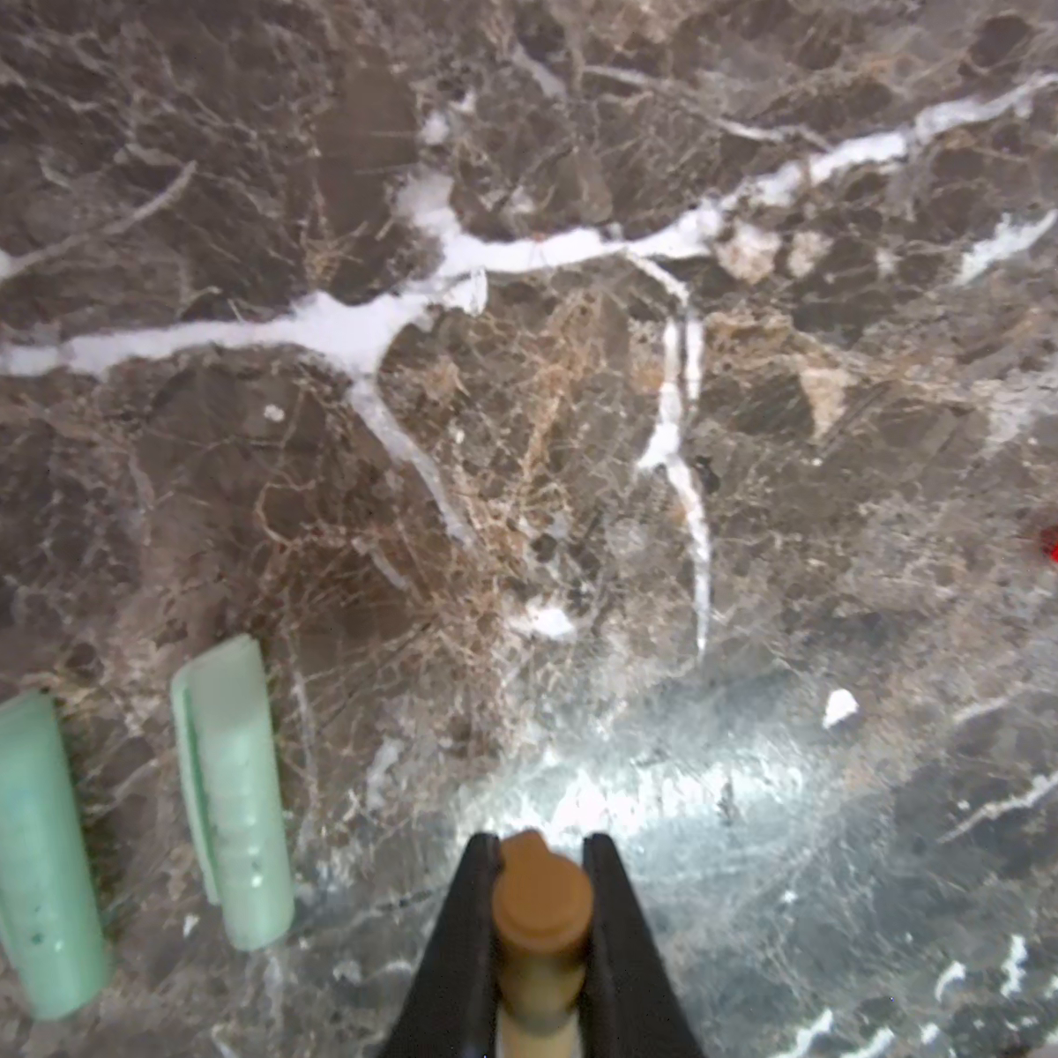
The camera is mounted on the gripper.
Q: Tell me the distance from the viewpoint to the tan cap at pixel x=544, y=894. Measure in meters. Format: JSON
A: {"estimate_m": 0.073}
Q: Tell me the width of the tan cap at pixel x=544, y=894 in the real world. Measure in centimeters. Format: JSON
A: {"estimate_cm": 1.2}
